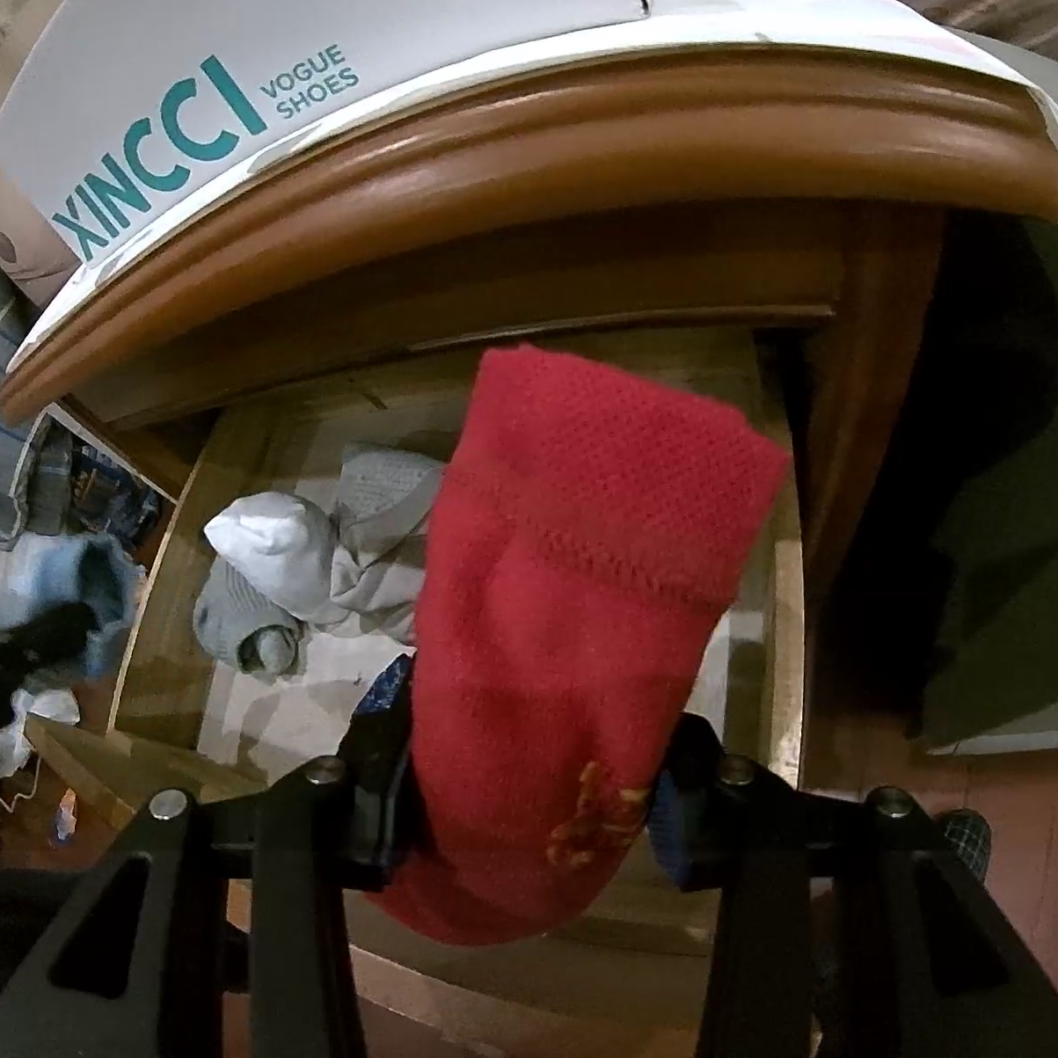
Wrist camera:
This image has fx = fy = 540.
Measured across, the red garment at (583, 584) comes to 46 mm.
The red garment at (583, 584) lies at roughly 78 mm from the camera.
